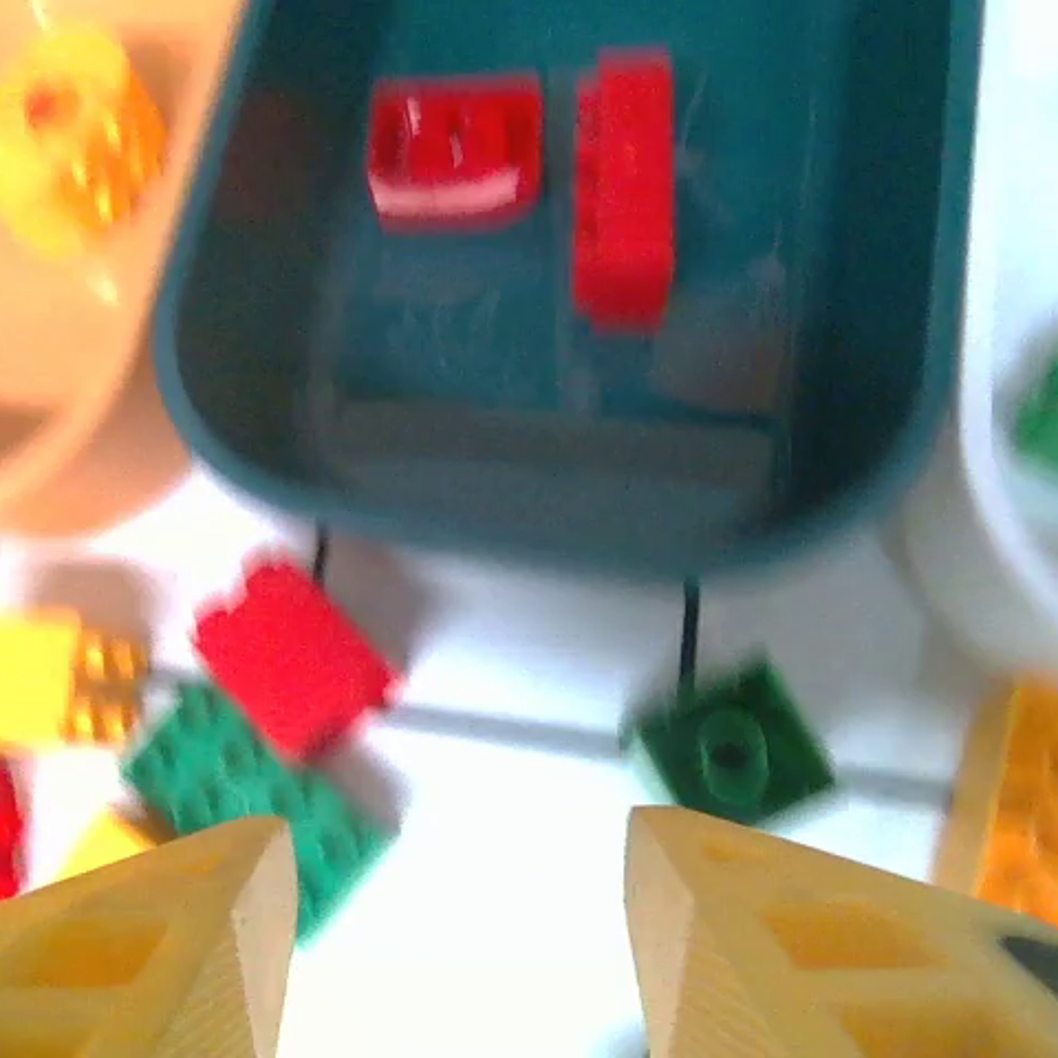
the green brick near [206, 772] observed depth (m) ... 0.207
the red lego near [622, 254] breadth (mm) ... 25
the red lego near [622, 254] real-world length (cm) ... 7.2
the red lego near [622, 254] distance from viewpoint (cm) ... 21.6
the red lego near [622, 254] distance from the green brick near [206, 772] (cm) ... 16.2
